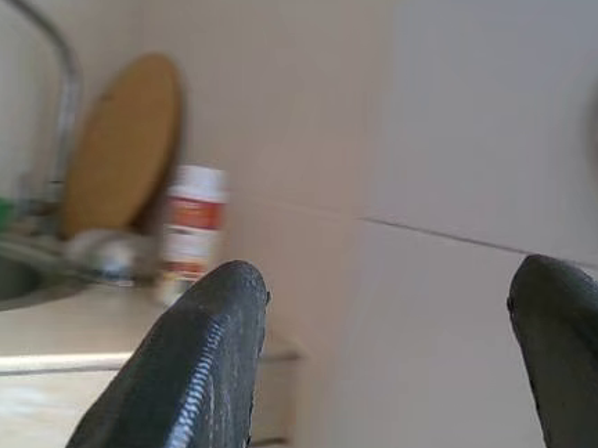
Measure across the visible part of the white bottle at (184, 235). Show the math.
Actual size ~ 5.0 cm
Opposite edges: (165, 233), (220, 240)
Size in the image = sqrt((220 - 165)**2 + (240 - 233)**2) = 55 px
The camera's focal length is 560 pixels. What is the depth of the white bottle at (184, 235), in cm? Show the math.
Depth = focal length * actual size / size in the image = 560 * 5.0 / 55 = 50.9 cm
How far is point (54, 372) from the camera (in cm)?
31.6
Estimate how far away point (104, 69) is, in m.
0.843
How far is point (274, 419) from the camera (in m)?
0.428
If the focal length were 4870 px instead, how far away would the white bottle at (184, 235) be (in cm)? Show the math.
Depth = focal length * actual size / size in the image = 4870 * 5.0 / 55 = 442.7 cm
